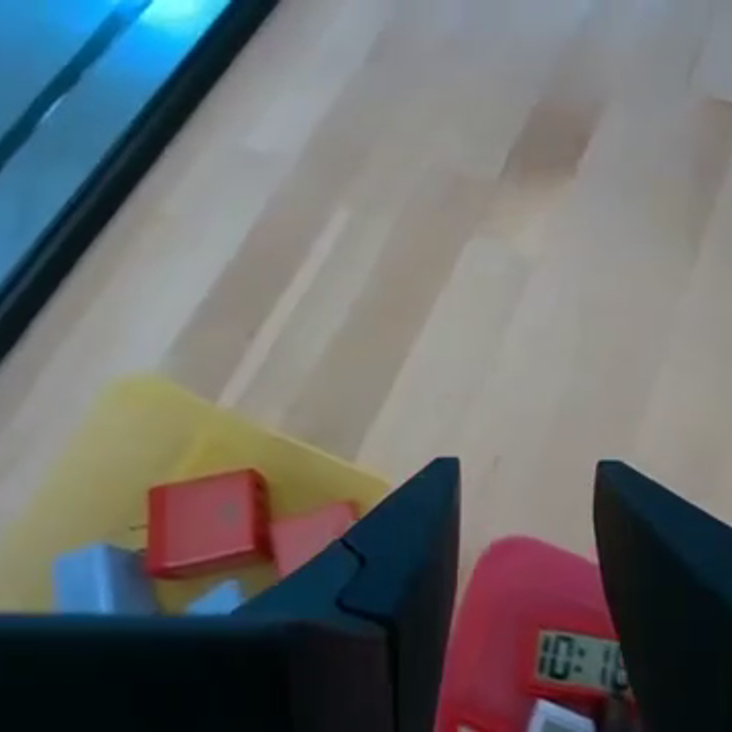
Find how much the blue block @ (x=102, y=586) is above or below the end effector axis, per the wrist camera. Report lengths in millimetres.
down 138
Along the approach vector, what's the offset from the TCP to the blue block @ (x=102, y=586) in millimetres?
150
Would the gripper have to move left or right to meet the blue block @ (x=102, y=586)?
left
